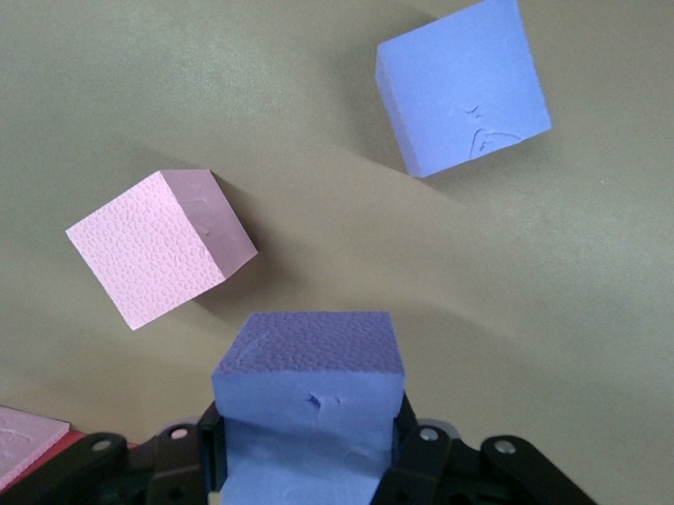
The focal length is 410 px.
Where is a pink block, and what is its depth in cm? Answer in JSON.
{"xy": [157, 246], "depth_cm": 19.8}
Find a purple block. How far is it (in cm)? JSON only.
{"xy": [308, 406], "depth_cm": 12.4}
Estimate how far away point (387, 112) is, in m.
0.236
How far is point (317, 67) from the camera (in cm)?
23.5
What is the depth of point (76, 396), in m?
0.293
